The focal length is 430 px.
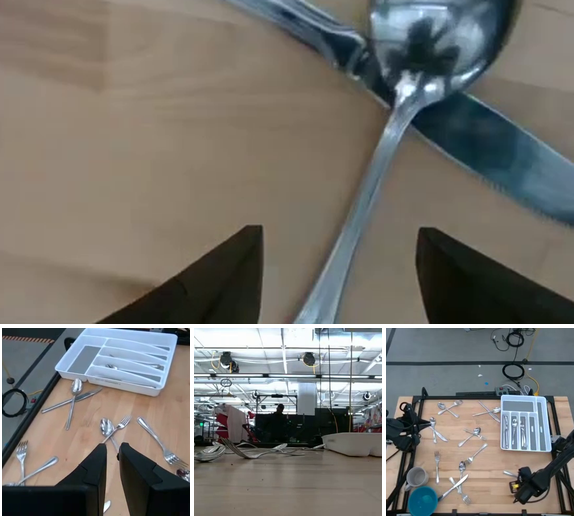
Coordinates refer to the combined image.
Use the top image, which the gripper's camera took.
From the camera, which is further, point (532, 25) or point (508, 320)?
point (532, 25)

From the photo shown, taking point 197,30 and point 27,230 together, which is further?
point 27,230

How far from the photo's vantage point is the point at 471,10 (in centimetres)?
10.6

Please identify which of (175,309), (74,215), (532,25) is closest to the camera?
(175,309)

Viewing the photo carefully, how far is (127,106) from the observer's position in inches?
5.41

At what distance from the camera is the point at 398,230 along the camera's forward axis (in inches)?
5.58

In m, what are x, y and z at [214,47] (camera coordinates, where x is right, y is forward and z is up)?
(-0.022, 0.130, 0.034)

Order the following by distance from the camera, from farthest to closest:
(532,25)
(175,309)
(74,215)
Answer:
1. (74,215)
2. (532,25)
3. (175,309)

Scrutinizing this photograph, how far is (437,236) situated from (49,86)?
4.88 inches

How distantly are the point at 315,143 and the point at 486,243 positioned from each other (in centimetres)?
6.7

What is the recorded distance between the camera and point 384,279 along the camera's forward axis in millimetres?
148

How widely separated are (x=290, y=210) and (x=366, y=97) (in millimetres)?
45

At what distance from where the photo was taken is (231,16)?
126mm

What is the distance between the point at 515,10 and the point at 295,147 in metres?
0.07

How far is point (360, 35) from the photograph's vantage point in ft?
0.40

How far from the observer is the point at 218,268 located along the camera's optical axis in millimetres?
79

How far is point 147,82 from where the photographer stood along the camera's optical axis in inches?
5.30

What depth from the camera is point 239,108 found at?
13.5cm

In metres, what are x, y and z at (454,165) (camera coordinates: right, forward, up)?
(0.053, 0.133, -0.001)

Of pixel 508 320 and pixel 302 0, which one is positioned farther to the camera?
pixel 302 0

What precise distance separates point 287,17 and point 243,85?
24 mm

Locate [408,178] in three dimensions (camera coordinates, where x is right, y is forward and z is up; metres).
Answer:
(0.039, 0.136, -0.006)

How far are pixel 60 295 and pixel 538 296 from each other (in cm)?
15.9
